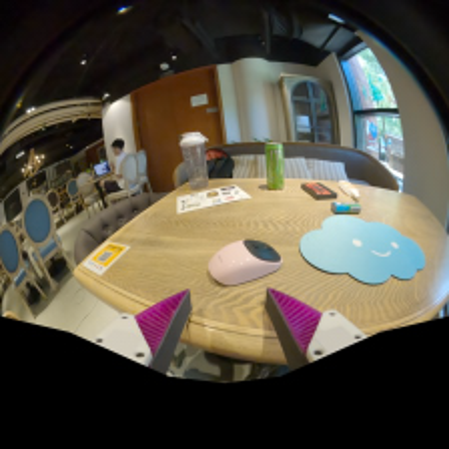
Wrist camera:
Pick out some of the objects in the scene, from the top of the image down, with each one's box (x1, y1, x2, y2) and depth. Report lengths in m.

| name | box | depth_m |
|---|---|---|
| small white object | [190, 94, 208, 106] | 2.644 |
| clear plastic bottle | [180, 132, 208, 190] | 0.566 |
| green can | [265, 142, 285, 190] | 0.495 |
| black backpack | [206, 148, 235, 178] | 1.456 |
| laptop | [94, 162, 110, 176] | 2.416 |
| small white object | [339, 180, 361, 200] | 0.473 |
| black and red box | [301, 182, 337, 200] | 0.466 |
| white printed paper | [176, 186, 251, 214] | 0.558 |
| blue battery | [331, 202, 361, 214] | 0.358 |
| pink computer mouse | [208, 241, 283, 285] | 0.224 |
| yellow QR code card | [84, 243, 130, 275] | 0.322 |
| small white object | [307, 311, 367, 361] | 0.067 |
| small white object | [92, 313, 152, 367] | 0.070 |

